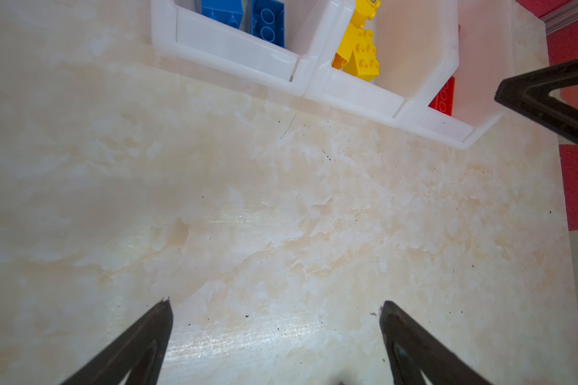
Operator: Trimming a strip off just one side edge, which side, left or right, would you crop to cut out the yellow lego at (360, 18) but keep the blue brick at (266, 26)?
Robot: Right.
Operator: If the yellow lego at (360, 18) slid steadily leftward across the picture while the blue brick at (266, 26) stayed put, would their side-to-side gap shrink at first?
Robot: Yes.
